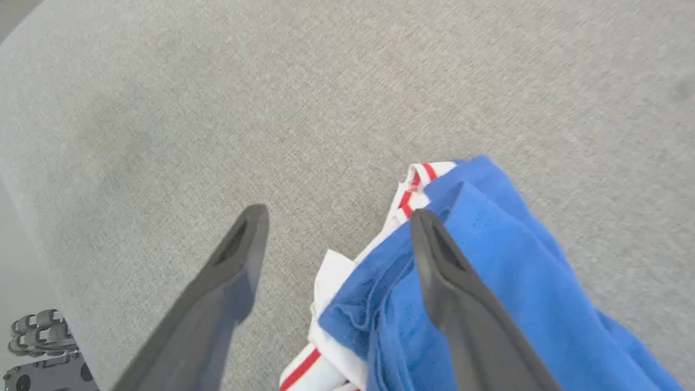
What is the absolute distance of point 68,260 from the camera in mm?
261

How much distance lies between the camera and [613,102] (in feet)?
0.730

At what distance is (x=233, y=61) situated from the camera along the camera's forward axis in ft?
0.918

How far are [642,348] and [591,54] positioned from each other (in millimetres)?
173

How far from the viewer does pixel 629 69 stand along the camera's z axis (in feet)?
0.753

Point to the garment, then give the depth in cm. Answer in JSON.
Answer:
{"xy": [518, 303], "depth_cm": 16.8}

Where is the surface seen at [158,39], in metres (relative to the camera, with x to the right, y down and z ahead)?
(-0.165, -0.138, 0.308)

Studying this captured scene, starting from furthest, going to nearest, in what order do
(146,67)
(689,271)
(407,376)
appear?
(146,67) → (689,271) → (407,376)

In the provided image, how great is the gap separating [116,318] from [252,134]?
0.152 m

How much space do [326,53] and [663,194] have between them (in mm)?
218

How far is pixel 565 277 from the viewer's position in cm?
16.5

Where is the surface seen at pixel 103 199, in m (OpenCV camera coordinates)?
(-0.185, 0.003, 0.269)

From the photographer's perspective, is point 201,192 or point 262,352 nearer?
point 262,352

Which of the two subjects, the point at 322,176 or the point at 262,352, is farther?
the point at 322,176

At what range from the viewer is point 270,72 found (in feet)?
0.881

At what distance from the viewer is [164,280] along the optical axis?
237 millimetres

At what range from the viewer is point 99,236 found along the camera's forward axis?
26.1 cm

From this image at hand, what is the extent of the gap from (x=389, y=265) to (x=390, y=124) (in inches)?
3.87
